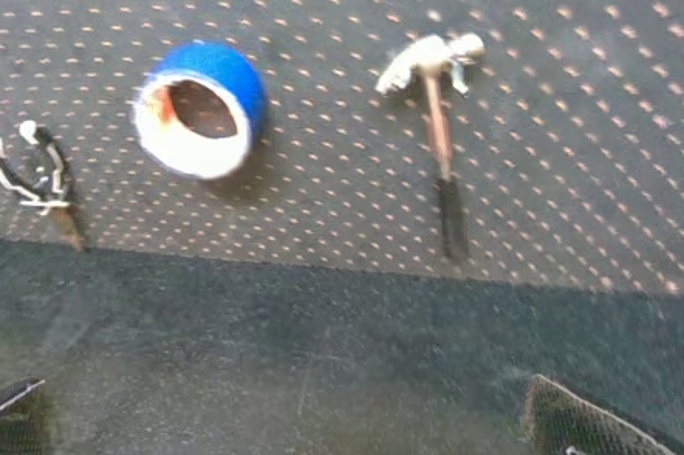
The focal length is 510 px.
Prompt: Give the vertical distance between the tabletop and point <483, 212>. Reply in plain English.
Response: It's 92 mm up.

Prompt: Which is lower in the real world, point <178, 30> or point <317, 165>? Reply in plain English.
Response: It's point <317, 165>.

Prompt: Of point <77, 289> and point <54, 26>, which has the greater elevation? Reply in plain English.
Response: Point <54, 26> is higher.

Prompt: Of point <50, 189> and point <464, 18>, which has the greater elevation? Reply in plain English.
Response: Point <464, 18> is higher.

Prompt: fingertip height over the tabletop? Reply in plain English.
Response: I'd estimate 327 mm.

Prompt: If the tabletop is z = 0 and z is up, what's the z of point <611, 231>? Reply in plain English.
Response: Its height is 79 mm.

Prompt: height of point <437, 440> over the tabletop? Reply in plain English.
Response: It's 0 mm up.

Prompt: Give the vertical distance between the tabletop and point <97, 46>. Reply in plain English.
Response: It's 241 mm up.

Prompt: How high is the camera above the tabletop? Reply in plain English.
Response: It's 421 mm up.

